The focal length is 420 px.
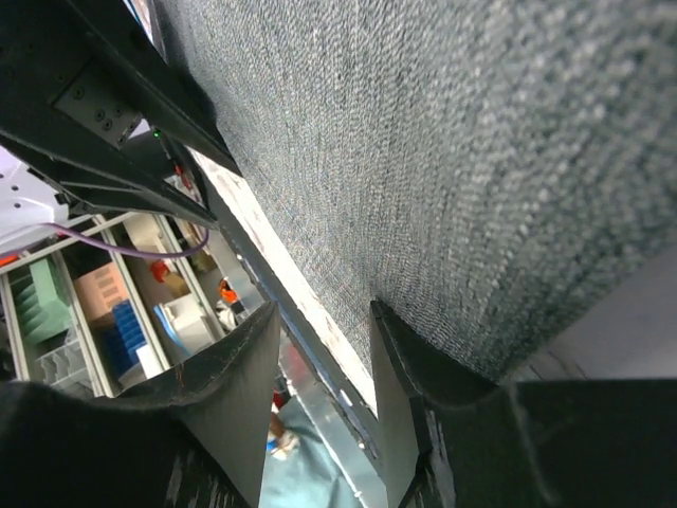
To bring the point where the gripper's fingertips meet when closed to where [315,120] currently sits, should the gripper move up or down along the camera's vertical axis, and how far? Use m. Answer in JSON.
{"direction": "up", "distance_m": 0.057}

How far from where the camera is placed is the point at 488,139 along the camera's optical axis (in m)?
0.067

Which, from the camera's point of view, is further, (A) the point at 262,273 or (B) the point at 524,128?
(A) the point at 262,273

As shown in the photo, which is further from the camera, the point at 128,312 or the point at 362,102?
the point at 128,312

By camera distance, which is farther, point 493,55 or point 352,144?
point 352,144

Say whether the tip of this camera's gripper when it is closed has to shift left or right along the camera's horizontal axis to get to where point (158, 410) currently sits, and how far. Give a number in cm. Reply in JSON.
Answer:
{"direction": "left", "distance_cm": 1.7}

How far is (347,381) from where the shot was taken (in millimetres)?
319

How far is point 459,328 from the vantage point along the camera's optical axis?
0.331 ft

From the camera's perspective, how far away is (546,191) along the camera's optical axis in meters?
0.061

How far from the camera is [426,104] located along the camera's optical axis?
0.244ft

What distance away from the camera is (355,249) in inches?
5.33

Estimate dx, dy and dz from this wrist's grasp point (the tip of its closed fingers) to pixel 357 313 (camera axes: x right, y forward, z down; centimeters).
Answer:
(1.2, 1.8, 0.3)

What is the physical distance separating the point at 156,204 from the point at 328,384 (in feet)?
0.751

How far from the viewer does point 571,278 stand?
0.065 meters

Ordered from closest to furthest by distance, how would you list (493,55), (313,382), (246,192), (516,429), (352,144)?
(516,429) → (493,55) → (352,144) → (246,192) → (313,382)

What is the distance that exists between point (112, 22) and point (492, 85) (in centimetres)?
18.3

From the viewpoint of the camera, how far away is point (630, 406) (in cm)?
3.2

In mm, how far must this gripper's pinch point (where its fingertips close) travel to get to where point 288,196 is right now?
52

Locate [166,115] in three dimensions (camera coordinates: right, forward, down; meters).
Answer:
(-0.089, 0.211, -0.072)

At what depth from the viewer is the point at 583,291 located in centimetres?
6.4

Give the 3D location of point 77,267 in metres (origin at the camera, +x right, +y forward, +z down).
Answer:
(-1.671, 2.607, 0.070)

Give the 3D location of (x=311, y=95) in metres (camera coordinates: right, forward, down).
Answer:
(-0.008, 0.110, -0.042)

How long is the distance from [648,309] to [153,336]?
2.468 m

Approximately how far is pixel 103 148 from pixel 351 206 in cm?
12.8

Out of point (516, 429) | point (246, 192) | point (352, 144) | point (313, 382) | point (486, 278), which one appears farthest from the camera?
point (313, 382)

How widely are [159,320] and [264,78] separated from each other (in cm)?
248.3

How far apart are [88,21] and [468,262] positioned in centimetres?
18.3
